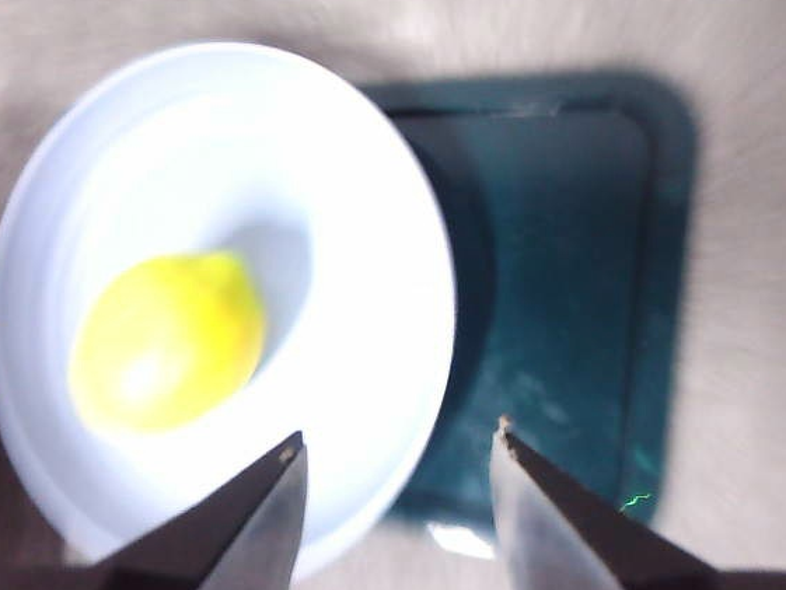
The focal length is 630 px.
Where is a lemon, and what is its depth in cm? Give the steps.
Position in the image: (170, 339)
Endpoints: (75, 348), (264, 337)
Span in pixels = √((264 - 75)² + (348 - 337)²) = 189 px
True span ≈ 6.2 cm
Depth = focal length · true span / span in pixels = 630 · 6.2 / 189 = 20.7 cm
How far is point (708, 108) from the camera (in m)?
0.20
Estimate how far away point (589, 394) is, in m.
0.21
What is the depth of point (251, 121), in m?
0.23
